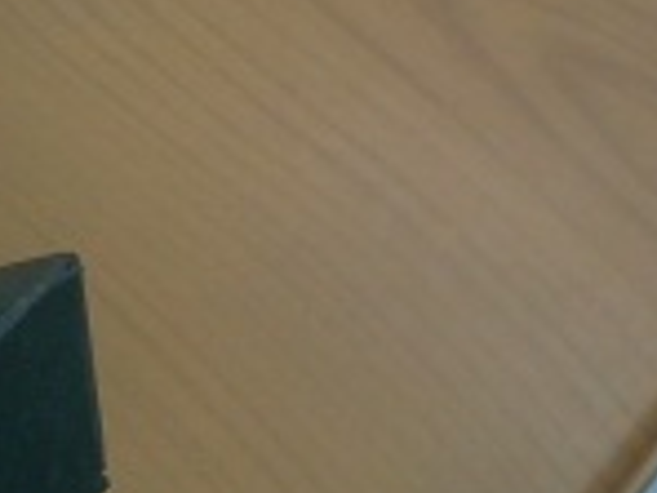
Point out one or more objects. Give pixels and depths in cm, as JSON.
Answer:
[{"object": "wooden tray", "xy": [423, 99], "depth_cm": 21.2}]

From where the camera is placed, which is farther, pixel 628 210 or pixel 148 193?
pixel 148 193

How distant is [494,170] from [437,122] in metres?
0.018

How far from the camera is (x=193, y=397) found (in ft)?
0.638

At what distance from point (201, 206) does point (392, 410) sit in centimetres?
6.4

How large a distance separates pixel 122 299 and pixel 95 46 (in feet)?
0.230

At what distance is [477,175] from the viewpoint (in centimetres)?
20.0

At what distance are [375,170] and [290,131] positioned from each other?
0.075 ft

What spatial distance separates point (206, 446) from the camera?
189 millimetres

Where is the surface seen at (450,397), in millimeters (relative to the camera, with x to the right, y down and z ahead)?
(23, 28, 181)

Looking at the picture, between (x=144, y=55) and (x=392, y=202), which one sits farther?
(x=144, y=55)

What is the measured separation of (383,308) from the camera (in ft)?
0.631

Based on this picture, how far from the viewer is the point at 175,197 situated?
21.7 centimetres

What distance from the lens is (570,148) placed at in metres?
0.198

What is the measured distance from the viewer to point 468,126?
0.206 metres

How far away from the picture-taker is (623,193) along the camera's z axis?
7.48 inches

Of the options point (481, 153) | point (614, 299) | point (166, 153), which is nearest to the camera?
point (614, 299)

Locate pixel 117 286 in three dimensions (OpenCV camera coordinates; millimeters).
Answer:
(-43, 8, 211)
